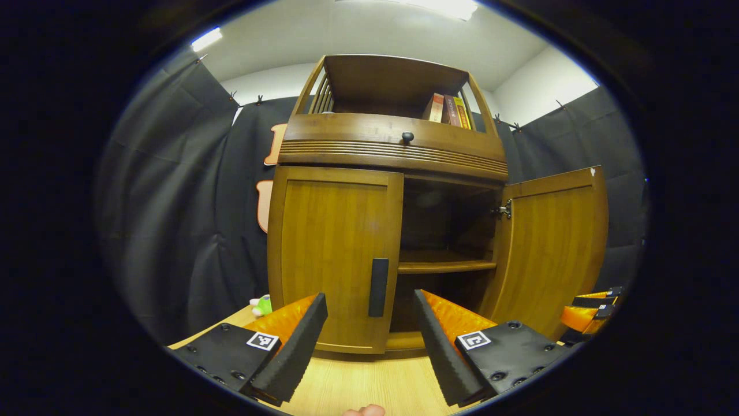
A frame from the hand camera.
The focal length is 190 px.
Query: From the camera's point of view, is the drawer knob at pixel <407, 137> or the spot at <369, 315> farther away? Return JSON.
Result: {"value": "drawer knob at pixel <407, 137>"}
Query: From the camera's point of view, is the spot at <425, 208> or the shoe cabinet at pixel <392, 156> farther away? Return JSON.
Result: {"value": "spot at <425, 208>"}
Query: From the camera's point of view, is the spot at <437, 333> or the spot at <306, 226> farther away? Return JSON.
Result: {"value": "spot at <306, 226>"}
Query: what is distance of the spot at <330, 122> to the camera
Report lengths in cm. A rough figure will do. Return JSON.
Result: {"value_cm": 38}
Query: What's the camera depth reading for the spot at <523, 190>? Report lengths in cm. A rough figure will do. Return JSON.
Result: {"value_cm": 29}
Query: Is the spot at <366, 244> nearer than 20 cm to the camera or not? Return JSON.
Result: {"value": false}
